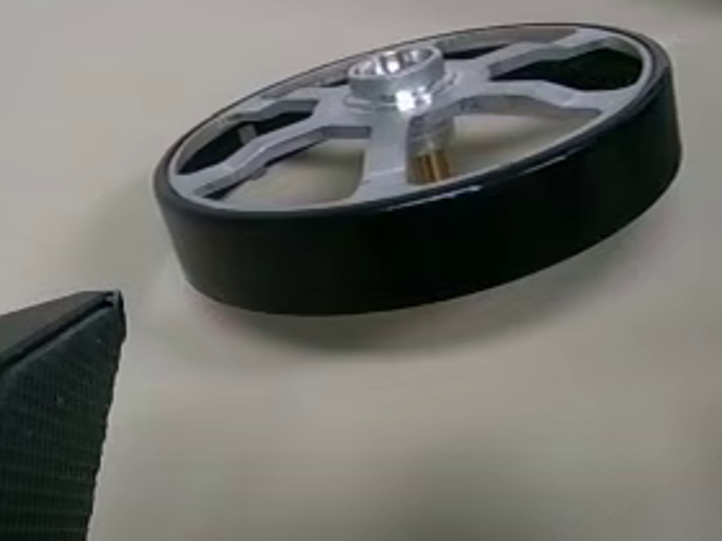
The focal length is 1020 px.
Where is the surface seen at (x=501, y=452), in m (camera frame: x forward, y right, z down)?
(0.142, 0.019, 0.025)

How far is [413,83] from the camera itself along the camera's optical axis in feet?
0.517

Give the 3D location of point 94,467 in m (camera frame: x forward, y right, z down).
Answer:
(0.096, -0.025, 0.018)

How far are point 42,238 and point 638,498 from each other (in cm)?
11.6

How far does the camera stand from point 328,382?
15.6 cm

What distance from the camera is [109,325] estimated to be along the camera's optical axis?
10.0 cm

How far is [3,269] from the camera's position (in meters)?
0.184

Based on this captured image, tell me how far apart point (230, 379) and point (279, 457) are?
0.059 feet

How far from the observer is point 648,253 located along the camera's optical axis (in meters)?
0.172

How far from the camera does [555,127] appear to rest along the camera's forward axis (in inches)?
6.05

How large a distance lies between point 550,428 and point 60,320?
78 millimetres

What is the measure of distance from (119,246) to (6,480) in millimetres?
116

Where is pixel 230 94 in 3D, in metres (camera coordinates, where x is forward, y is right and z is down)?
(0.222, -0.029, -0.038)

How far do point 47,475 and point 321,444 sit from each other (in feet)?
0.222

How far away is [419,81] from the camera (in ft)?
0.518

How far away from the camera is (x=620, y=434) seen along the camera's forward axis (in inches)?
5.59

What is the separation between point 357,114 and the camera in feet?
0.530
